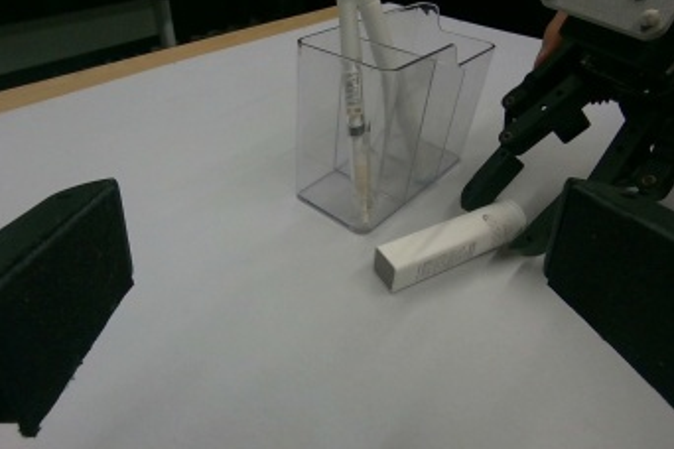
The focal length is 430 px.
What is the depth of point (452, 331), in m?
0.208
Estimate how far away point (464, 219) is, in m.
0.238
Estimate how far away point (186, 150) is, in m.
0.332
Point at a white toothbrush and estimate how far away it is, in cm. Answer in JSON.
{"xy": [355, 85], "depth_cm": 20.7}
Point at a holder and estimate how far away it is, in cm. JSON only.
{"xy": [393, 115], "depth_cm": 21.4}
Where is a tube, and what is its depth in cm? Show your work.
Location: (452, 245)
Edges: (442, 222), (459, 265)
Size in the image = √((459 - 442)² + (265 - 222)²) = 46 px
Physical size ≈ 2.5 cm
Distance from the camera = focal length · physical size / size in the image = 430 · 2.5 / 46 = 23.4 cm
